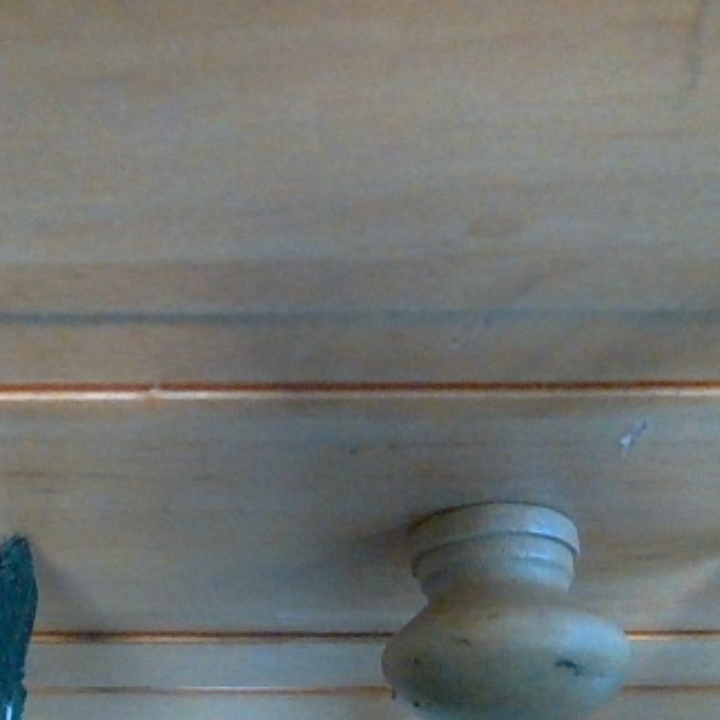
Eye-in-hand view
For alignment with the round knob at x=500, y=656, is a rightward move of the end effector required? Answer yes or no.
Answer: yes
